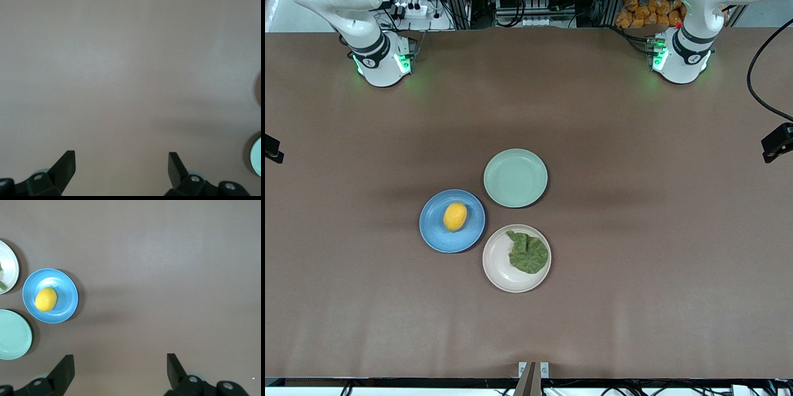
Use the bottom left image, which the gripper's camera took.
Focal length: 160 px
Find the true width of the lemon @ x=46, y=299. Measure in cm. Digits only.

7.8

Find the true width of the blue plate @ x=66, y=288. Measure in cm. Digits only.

19.8

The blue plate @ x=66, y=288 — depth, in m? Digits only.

0.565

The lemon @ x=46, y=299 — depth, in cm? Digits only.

51.0

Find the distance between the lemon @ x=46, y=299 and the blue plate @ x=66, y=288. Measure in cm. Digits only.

8.2

